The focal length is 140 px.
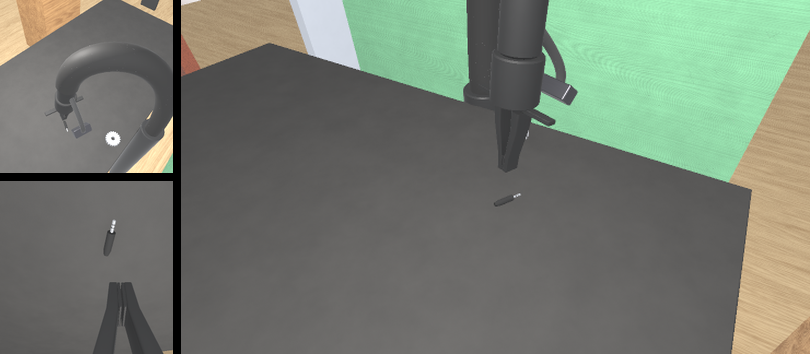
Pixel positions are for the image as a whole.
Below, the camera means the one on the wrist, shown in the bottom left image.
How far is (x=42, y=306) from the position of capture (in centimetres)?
27.4

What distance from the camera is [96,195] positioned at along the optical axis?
0.14 m

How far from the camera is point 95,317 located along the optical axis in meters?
0.29

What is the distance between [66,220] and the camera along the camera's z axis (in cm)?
15.5

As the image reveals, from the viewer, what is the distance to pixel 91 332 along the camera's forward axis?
338 mm

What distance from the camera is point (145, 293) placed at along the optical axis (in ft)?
0.74

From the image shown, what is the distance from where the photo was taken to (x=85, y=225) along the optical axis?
0.514 feet

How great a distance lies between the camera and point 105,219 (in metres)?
0.15

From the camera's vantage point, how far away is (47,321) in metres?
0.32
